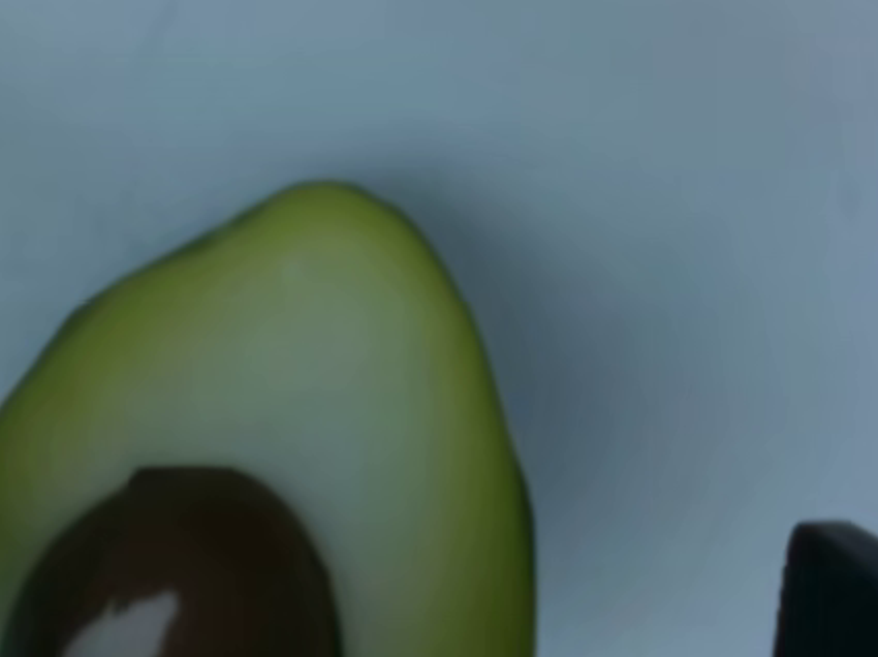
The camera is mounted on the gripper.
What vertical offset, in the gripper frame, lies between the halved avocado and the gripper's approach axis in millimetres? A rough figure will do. 5 mm up
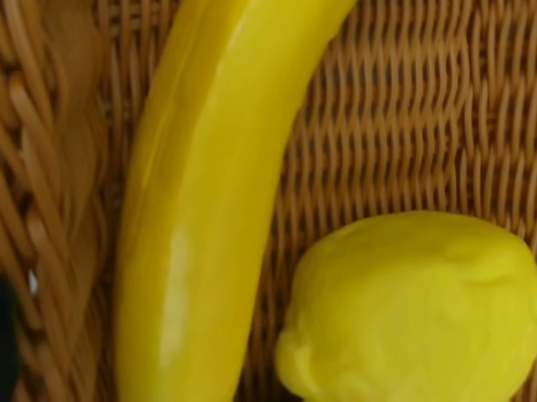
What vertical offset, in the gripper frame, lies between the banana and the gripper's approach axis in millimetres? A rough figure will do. 16 mm up
